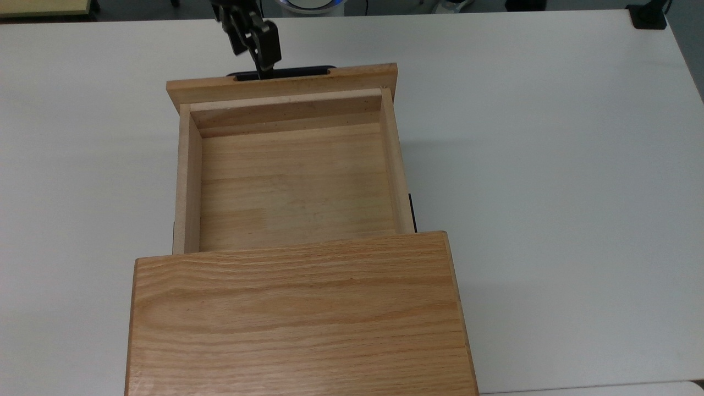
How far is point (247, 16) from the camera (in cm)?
58.8
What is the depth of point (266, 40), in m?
0.594
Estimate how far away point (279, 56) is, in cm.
63.0
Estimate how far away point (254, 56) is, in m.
0.635
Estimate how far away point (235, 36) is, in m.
0.686
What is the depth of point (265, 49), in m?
0.604
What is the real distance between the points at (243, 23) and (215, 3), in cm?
4.1
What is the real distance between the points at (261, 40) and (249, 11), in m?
0.036
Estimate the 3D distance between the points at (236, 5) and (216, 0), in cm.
2.2
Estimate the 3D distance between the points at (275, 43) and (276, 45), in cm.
0.6
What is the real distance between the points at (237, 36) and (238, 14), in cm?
9.1
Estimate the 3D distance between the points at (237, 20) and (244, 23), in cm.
1.2
